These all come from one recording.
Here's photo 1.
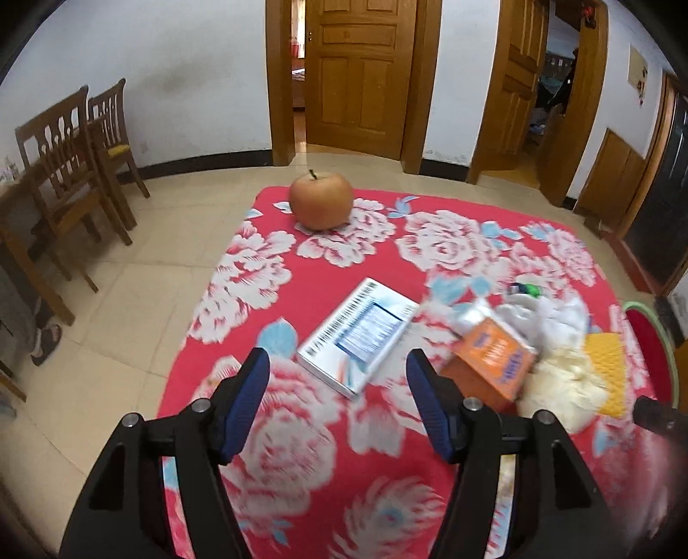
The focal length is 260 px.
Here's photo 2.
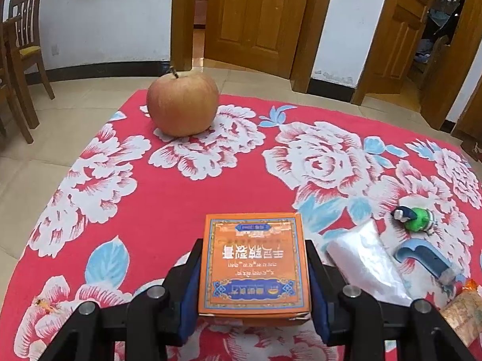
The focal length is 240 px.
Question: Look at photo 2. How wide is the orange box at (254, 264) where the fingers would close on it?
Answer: approximately 4.4 centimetres

